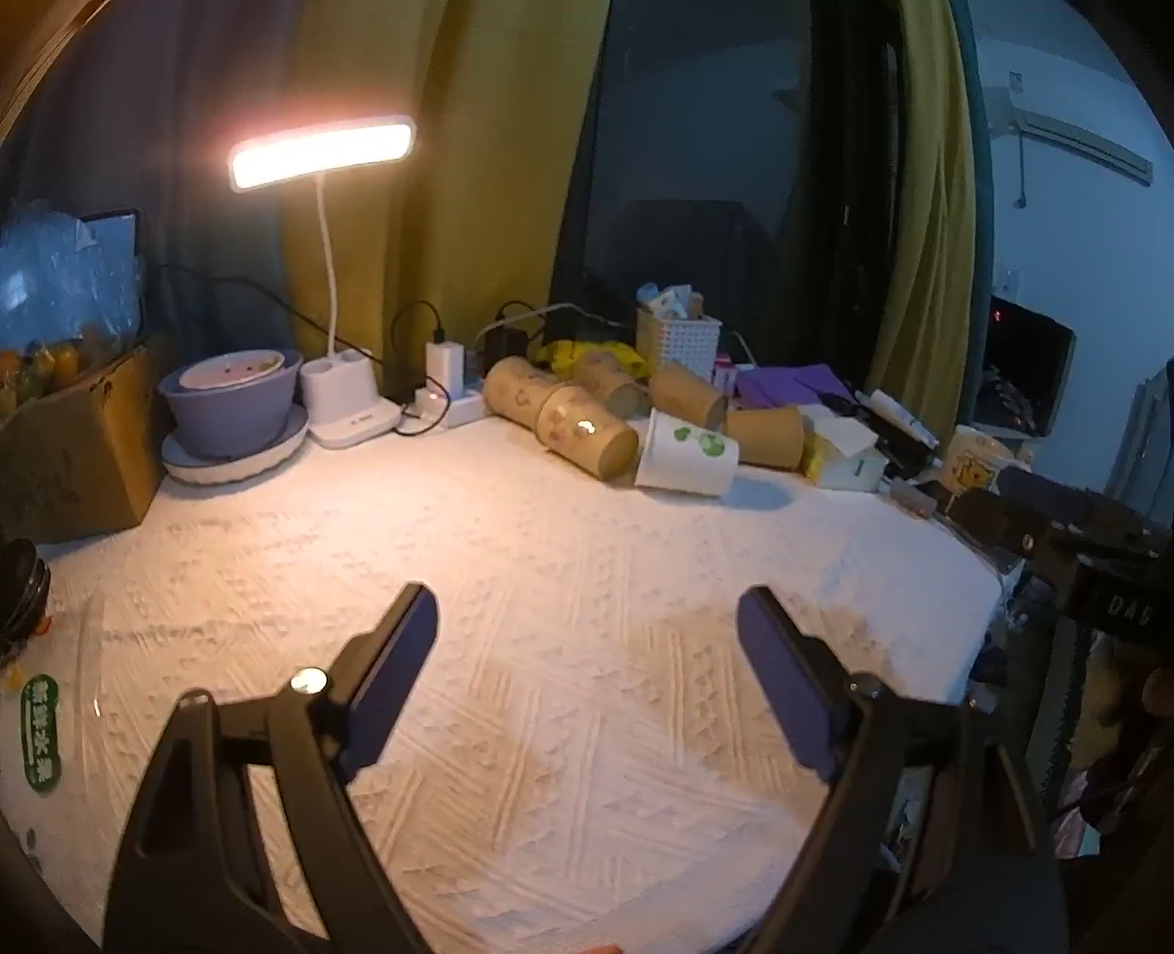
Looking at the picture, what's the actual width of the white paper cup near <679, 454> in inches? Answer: 2.3
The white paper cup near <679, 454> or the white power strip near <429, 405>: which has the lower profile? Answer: white power strip
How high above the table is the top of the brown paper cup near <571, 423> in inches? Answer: 2.5
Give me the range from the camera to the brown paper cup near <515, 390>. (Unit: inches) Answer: 19.0
